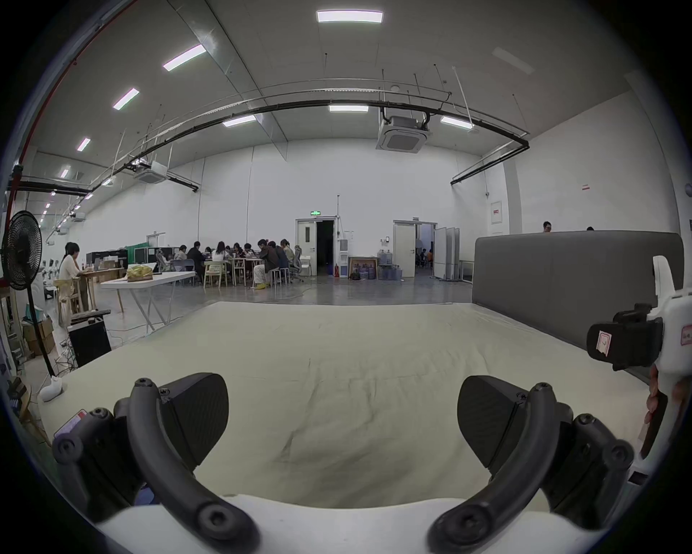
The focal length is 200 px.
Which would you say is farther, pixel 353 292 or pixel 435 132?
pixel 435 132

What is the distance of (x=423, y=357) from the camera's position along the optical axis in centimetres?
65.3

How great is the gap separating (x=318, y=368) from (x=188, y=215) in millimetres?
9716

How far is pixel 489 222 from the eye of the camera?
7.210 metres

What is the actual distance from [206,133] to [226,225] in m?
3.759

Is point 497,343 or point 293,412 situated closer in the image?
point 293,412

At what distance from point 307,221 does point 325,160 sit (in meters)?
2.474

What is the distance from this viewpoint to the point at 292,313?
47.07 inches

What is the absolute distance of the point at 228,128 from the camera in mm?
5143

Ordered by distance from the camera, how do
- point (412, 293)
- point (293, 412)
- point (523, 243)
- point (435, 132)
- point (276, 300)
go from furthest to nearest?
point (435, 132) → point (412, 293) → point (276, 300) → point (523, 243) → point (293, 412)

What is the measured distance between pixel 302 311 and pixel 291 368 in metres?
0.686

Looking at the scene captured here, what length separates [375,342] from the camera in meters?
0.808

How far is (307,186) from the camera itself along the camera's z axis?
7078 mm

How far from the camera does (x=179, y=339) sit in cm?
69.5

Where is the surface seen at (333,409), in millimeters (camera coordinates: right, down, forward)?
(-29, 309, 417)

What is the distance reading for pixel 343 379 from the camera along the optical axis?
1.791 feet

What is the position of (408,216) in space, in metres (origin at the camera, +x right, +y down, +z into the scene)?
(2.375, -2.312, 7.301)

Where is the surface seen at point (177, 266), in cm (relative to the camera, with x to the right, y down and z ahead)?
(-499.0, -34.7, 472.7)

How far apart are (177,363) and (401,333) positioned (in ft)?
3.036

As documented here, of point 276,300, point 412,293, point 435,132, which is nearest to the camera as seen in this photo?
point 276,300

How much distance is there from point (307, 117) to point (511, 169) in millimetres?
7980

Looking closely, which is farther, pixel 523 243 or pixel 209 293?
pixel 209 293

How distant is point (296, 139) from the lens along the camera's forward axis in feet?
22.188
